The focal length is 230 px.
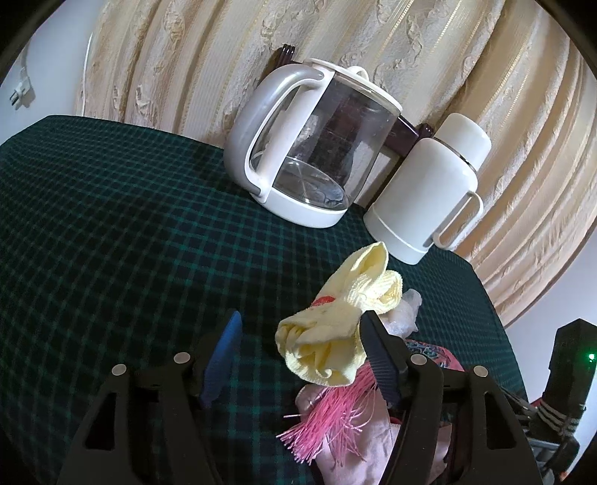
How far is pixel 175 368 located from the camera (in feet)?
0.213

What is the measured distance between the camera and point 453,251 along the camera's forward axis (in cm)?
67.2

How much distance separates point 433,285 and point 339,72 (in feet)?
1.095

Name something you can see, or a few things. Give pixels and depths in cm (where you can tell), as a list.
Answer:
- white thermos jug (429,194): 27.4 cm
- folded yellow cloth (336,328): 12.0 cm
- green checked tablecloth (93,231)
- pink tassel (328,422): 11.2 cm
- white handle (240,134): 16.9 cm

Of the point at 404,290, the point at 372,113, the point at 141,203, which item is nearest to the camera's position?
the point at 141,203

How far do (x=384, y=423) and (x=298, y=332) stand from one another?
9.3 centimetres

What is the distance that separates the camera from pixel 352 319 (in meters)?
0.126

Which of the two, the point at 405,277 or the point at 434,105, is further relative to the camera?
the point at 434,105

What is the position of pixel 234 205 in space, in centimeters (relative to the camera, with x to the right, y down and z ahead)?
(-7.2, -5.2, 24.5)

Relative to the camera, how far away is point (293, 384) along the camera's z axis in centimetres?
13.8

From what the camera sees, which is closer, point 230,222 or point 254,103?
point 254,103

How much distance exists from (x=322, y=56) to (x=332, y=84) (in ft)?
1.049

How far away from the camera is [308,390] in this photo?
0.132 metres

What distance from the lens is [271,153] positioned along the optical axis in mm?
221

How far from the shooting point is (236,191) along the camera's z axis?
265mm

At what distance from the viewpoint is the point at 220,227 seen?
0.697 feet

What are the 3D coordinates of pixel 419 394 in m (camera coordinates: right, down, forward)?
(0.037, 0.044, 0.054)

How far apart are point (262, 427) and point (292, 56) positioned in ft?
1.904
